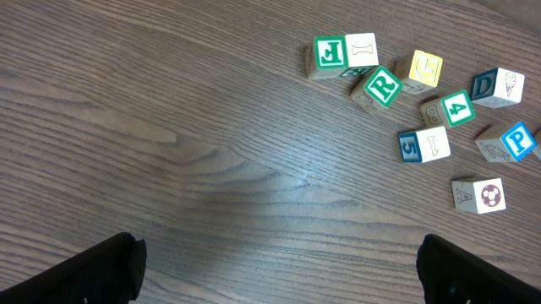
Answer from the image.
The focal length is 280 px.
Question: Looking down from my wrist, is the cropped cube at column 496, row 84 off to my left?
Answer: no

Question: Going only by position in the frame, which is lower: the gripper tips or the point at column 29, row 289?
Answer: the point at column 29, row 289

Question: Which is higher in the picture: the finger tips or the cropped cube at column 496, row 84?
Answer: the cropped cube at column 496, row 84

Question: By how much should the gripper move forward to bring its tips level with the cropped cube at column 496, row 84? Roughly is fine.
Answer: 0.20 m

